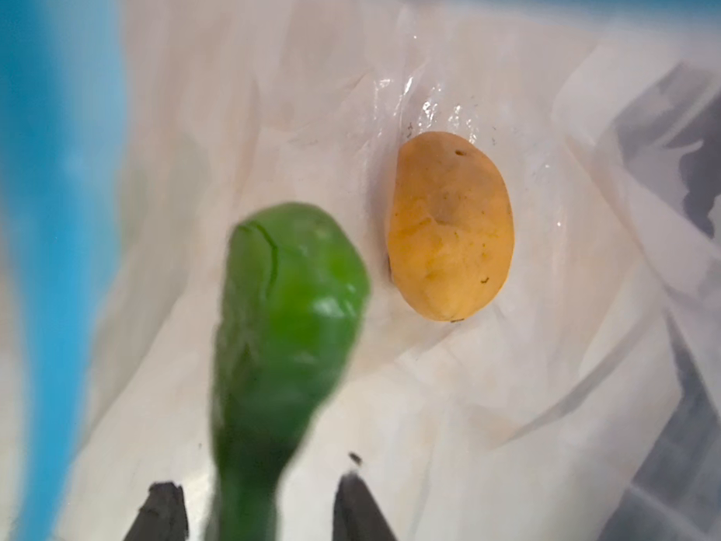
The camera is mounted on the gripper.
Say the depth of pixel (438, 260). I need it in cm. 26.0 centimetres
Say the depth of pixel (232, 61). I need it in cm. 23.3 centimetres
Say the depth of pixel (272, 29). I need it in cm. 25.0 centimetres
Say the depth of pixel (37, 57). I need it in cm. 17.1 centimetres
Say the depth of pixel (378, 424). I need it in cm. 29.1 centimetres
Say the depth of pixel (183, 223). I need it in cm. 21.3 centimetres
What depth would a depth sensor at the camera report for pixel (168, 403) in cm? 20.7 centimetres
